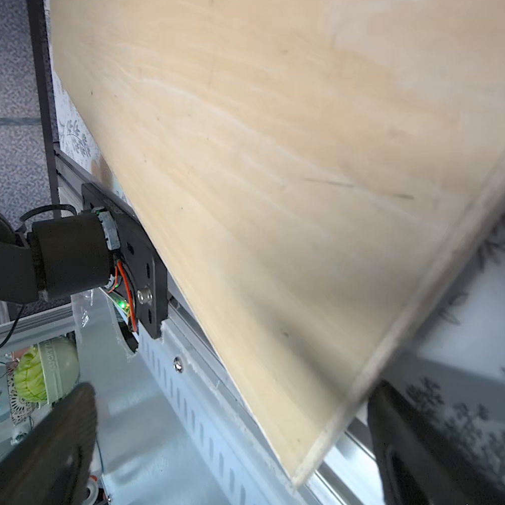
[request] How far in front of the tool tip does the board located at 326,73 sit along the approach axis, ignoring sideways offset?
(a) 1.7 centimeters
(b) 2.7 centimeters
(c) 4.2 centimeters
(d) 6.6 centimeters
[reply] (b)
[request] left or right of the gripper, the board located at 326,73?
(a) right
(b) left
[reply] (a)
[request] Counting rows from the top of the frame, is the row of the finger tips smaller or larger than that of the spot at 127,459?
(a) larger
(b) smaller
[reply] (b)
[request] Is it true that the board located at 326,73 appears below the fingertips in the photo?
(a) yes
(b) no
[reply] (b)
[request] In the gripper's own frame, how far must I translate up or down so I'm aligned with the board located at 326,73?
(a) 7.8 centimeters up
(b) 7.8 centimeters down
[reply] (a)
